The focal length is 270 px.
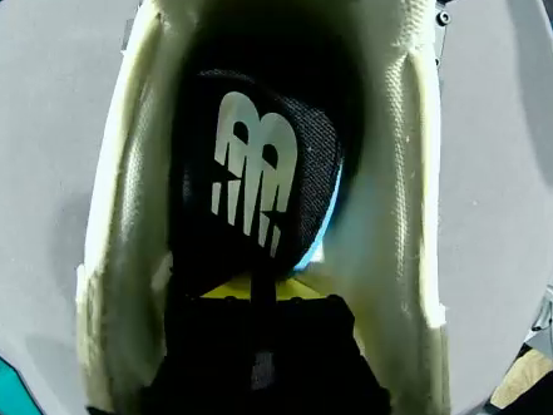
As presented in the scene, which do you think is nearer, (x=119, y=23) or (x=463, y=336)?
(x=119, y=23)

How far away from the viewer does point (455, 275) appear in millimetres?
155

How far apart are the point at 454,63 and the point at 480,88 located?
1.17 inches

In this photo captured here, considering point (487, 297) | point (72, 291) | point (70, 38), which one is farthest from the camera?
point (487, 297)

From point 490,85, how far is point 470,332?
206 millimetres

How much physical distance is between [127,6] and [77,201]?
0.123 meters

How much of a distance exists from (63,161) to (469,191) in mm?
261

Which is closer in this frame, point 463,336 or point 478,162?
point 478,162

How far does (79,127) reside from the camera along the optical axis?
11.9cm

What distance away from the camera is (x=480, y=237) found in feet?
0.500

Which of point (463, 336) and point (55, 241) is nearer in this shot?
point (55, 241)

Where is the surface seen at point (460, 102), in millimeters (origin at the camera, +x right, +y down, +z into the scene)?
(123, -65, 134)

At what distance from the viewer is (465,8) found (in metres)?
0.122

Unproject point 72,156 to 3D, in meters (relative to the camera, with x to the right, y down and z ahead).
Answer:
(-0.121, -0.026, 0.121)

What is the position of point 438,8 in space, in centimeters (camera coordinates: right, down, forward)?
(6.3, -7.3, 6.5)

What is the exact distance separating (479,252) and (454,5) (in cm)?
18.9

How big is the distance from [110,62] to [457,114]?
21.7 cm

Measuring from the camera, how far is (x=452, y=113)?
135 millimetres

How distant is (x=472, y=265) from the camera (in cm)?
15.5

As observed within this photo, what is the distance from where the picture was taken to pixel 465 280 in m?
0.157

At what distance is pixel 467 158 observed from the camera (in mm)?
141

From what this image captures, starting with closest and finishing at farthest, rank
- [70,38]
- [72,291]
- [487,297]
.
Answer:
[70,38], [72,291], [487,297]

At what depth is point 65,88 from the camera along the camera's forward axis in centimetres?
11.3
